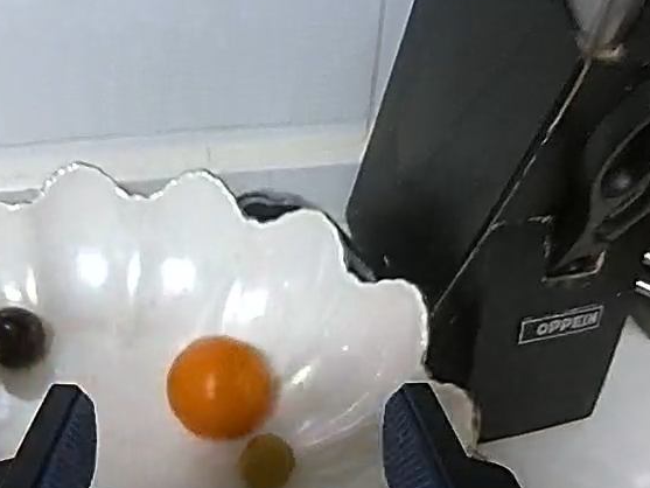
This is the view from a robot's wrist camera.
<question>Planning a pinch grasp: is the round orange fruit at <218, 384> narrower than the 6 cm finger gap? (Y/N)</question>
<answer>Y</answer>
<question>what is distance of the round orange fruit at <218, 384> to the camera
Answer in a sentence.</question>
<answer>Looking through the camera, the round orange fruit at <218, 384> is about 29.4 cm away.</answer>
